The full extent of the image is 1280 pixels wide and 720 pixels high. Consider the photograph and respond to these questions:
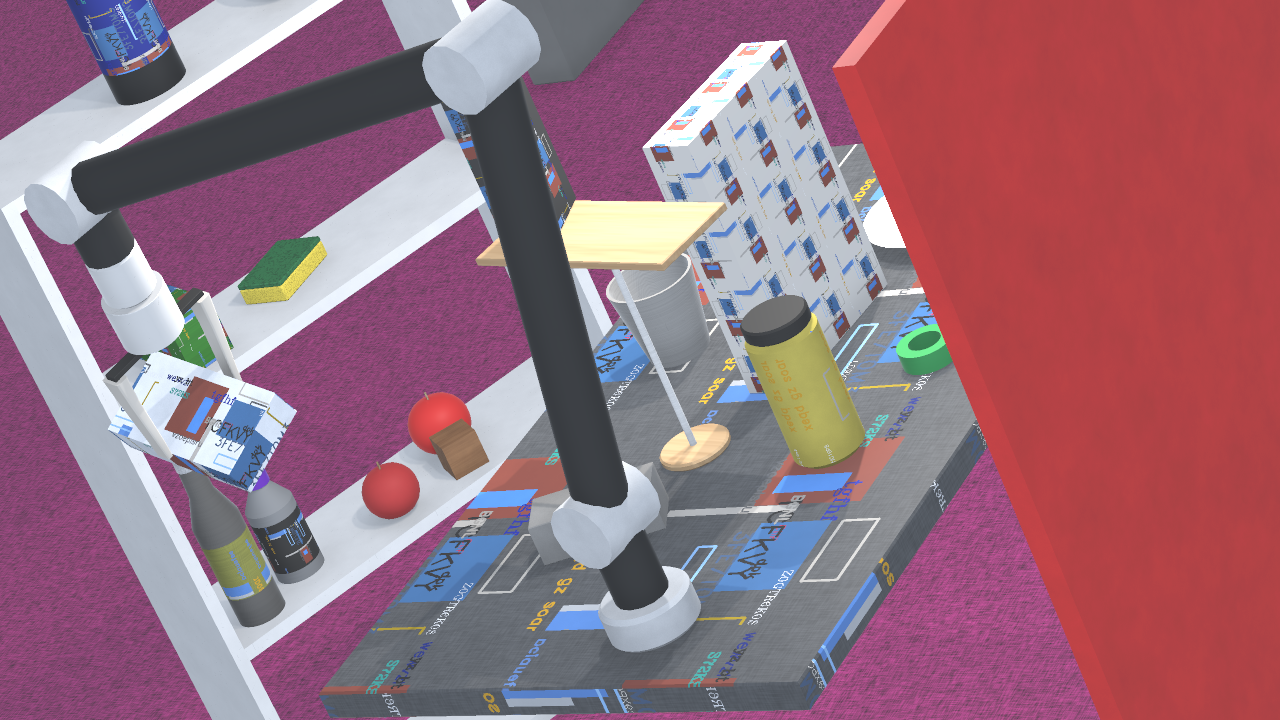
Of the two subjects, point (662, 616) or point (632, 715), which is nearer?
point (662, 616)

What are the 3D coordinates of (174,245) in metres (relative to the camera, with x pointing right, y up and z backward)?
(-0.759, 0.187, -7.232)

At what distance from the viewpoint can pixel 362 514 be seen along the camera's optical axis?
5.41 metres

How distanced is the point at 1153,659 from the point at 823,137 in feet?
2.54

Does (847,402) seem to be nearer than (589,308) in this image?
Yes

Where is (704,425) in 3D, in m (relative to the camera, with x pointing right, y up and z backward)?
(0.060, -0.060, -4.094)

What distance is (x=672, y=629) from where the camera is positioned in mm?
3792

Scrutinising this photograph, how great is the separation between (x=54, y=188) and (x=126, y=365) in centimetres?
20.6

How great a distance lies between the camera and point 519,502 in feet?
13.53

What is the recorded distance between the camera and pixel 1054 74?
347.6cm

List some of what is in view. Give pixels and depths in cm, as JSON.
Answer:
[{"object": "box", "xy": [767, 197], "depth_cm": 406.8}, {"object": "cup", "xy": [665, 311], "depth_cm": 419.8}]

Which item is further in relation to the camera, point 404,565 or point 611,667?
point 404,565

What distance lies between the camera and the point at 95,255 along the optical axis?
393.7 cm

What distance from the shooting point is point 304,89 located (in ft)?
11.97

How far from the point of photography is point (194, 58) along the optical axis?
5120 millimetres

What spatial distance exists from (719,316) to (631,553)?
15.14 inches

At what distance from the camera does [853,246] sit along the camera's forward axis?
13.681 ft

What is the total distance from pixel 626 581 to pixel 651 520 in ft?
0.18
